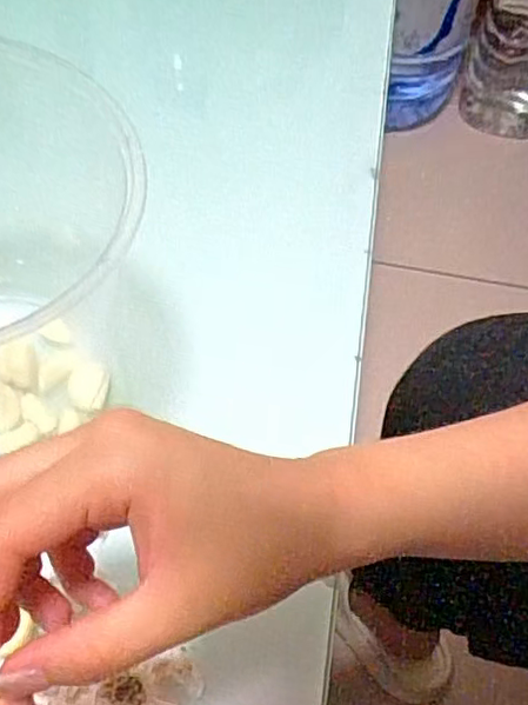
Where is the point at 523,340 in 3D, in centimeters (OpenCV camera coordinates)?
(14.4, -0.2, 40.4)

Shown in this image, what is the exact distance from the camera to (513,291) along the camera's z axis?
112.8 cm

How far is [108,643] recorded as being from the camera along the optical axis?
0.184 metres

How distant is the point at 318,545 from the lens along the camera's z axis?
0.218 m

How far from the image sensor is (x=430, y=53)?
3.952 ft

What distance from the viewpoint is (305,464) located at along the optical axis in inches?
8.95

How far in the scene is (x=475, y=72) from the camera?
1245 millimetres

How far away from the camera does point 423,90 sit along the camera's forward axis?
4.114 feet

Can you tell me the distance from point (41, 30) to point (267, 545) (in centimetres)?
66.7

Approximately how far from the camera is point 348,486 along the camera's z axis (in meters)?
0.227

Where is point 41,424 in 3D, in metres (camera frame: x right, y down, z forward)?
(-0.109, 0.038, 0.345)

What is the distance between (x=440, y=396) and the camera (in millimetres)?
429

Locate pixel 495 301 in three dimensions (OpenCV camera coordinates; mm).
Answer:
(350, -61, 1112)
